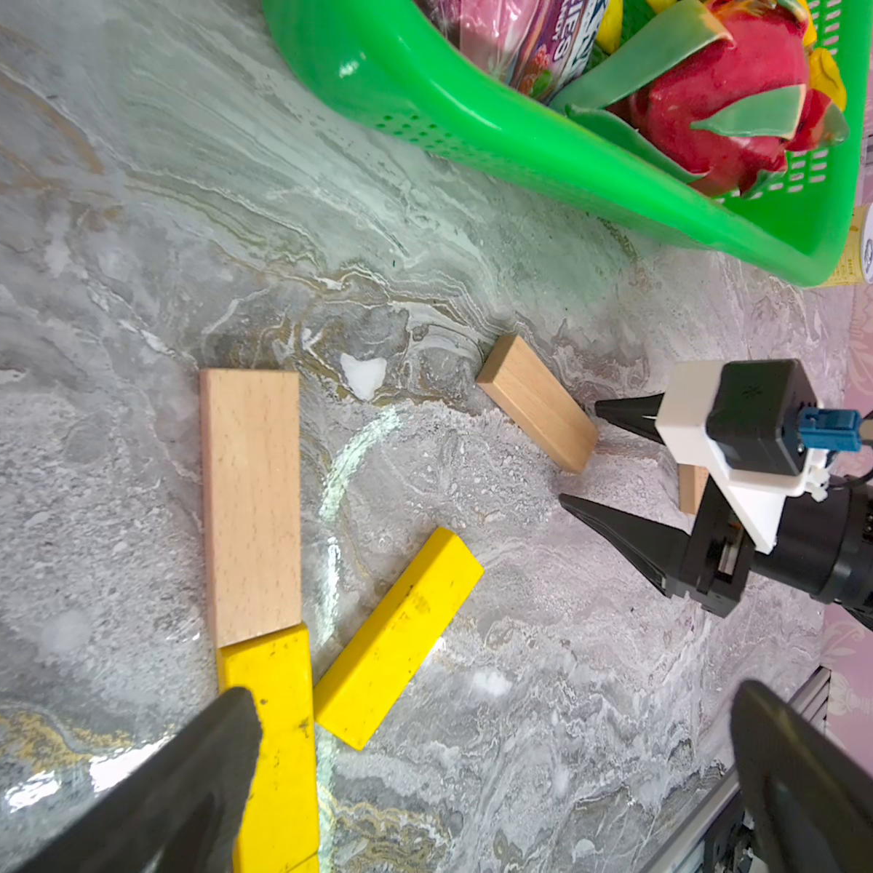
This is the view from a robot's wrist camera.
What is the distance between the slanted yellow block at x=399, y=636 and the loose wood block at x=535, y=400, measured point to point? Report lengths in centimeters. 12.7 centimeters.
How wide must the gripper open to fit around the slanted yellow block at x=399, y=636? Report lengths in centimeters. 3.3 centimeters.
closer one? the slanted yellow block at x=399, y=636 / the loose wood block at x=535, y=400 The slanted yellow block.
